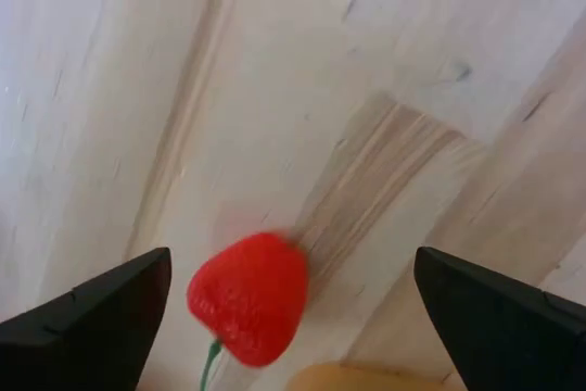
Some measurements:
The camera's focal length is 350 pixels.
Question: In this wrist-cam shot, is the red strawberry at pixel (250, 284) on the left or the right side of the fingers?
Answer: Left.

